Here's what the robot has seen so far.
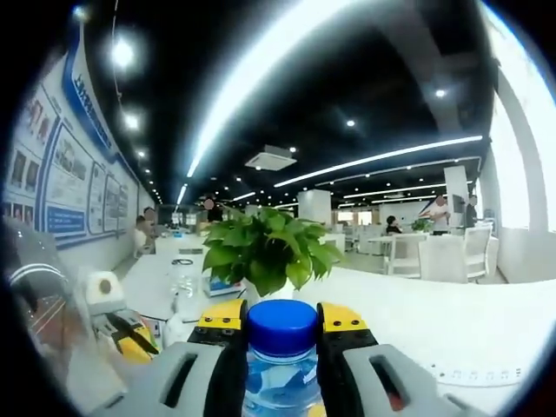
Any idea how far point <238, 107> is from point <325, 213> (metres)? 3.74 m
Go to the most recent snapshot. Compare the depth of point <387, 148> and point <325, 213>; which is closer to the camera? point <387, 148>
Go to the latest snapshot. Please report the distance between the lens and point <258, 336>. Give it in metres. 0.08 m
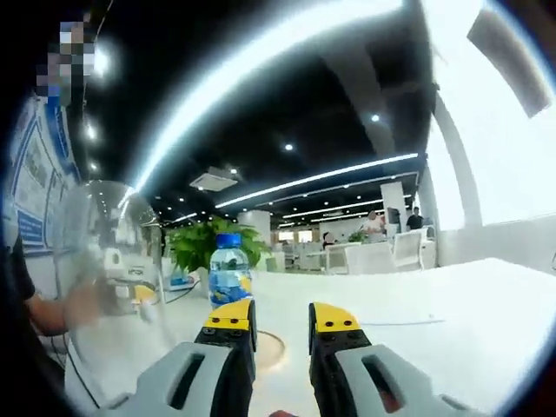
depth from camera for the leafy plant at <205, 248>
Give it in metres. 0.56 m
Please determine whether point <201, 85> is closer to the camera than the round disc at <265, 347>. no
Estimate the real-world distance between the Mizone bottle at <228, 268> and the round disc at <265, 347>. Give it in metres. 0.16 m
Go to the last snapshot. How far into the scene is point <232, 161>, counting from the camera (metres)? 3.63 m
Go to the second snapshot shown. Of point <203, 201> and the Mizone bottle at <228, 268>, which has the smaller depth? the Mizone bottle at <228, 268>
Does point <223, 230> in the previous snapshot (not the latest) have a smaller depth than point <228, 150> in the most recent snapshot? yes
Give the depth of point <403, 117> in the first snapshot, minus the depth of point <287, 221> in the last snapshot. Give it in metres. -3.19 m
